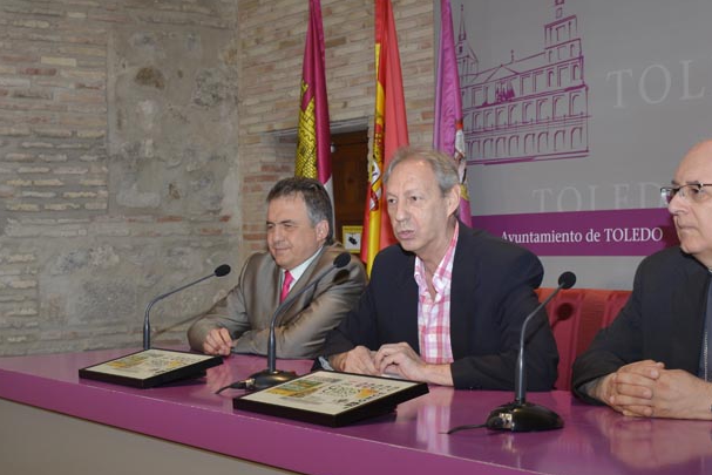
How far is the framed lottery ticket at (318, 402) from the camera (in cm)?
201.0
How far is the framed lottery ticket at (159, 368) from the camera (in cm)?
270.3
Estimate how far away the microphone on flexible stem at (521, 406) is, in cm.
182.1
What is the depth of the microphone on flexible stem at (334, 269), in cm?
245.1
